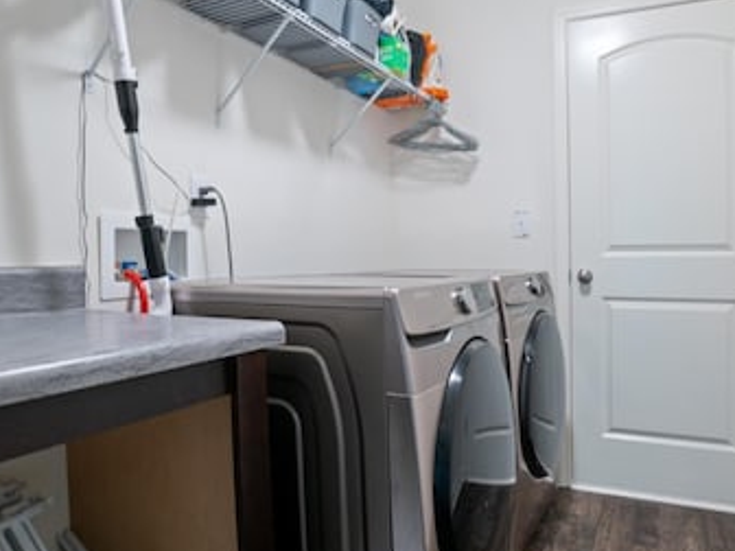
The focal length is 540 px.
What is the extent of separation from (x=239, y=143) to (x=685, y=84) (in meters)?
1.74

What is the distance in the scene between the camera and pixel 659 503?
213 cm

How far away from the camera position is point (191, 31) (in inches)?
57.3

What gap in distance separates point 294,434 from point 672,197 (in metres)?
1.81

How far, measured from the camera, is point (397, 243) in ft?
8.68

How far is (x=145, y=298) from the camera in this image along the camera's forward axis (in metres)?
1.14

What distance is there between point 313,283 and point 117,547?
0.63 meters

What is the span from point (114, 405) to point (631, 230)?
2082mm

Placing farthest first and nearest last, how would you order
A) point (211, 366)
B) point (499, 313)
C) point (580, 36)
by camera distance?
point (580, 36)
point (499, 313)
point (211, 366)

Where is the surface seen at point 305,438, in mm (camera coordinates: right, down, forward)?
(-111, 301, 1044)

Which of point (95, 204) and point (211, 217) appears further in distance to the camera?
point (211, 217)

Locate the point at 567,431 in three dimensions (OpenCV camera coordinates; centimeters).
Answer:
(87, 67, 233)

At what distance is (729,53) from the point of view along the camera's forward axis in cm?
197

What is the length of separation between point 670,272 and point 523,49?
114 cm

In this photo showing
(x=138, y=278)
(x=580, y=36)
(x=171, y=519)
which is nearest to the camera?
(x=171, y=519)

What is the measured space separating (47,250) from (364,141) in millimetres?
1477

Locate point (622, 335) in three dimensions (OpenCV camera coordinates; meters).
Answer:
(1.06, 0.25, 2.20)

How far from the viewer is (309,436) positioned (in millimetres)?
1038

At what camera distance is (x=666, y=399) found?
2.14 metres

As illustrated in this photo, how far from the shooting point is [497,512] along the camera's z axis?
129cm

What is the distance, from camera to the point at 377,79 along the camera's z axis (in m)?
1.93

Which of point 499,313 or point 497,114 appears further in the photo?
point 497,114

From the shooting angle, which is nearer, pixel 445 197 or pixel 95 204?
pixel 95 204
